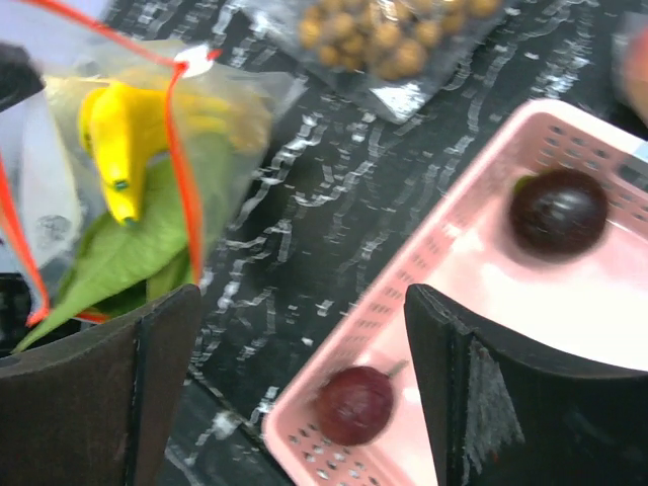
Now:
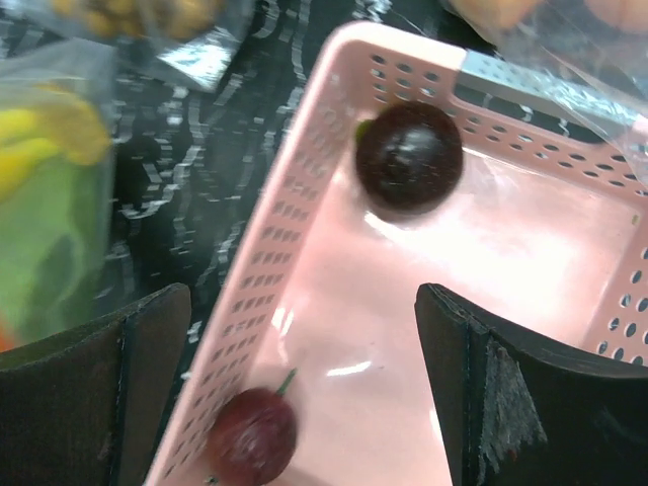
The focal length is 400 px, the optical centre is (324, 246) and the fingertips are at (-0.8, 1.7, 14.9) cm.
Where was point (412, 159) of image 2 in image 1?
[565, 215]
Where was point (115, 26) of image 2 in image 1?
[340, 60]
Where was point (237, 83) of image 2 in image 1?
[418, 121]
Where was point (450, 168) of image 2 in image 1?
[596, 231]
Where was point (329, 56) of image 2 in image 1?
[519, 120]
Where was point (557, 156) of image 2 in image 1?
out of view
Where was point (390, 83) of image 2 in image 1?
[558, 151]
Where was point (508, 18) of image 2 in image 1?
out of view
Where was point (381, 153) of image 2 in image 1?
[537, 204]
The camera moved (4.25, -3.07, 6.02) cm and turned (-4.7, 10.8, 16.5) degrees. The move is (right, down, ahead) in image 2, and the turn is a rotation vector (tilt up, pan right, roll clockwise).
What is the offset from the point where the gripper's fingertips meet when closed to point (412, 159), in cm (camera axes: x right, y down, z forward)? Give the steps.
Match in image 1: (565, 215)
Lens distortion: small
Corrected for the turn = (565, 215) rotated by (4.7, -10.8, -16.5) degrees = (454, 134)
Parallax in x = 454 - 412 = 42 px
Pixels from centre = 454 - 324 = 130 px
Depth = (focal length × move right - pixels from centre × move ahead) / parallax = (400 × 4.25 - 130 × 6.02) / 42 = (1700 - 782.6) / 42 = 917.4 / 42 = 21.8 cm
Right of the camera = (x - centre x) × depth / focal length = (412 - 324) × 21.8 / 400 = 4.8 cm
Down from the camera = (y - centre y) × depth / focal length = (159 - 246) × 21.8 / 400 = -4.7 cm
Offset = (right, down, depth) - fingertips = (4.8, -4.7, 21.8) - (-0.8, 1.7, 14.9) = (5.6, -6.4, 6.9) cm
Between the fingers? no
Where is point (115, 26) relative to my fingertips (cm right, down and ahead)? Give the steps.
Match in image 1: (340, 60)
Lens distortion: small
Corrected for the turn = (340, 60) rotated by (4.7, -10.8, -16.5) degrees = (202, 28)
Parallax in x = 202 - 115 = 87 px
Pixels from centre = 202 - 324 = -122 px
Depth = (focal length × move right - pixels from centre × move ahead) / parallax = (400 × 4.25 - (-122) × 6.02) / 87 = (1700 - (-734.44)) / 87 = 2434.44 / 87 = 28.0 cm
Right of the camera ≈ -14.9 cm
Down from the camera ≈ -15.7 cm
Offset = (right, down, depth) - fingertips = (-14.9, -15.7, 28.0) - (-0.8, 1.7, 14.9) = (-14.1, -17.4, 13.1) cm
Between the fingers? no
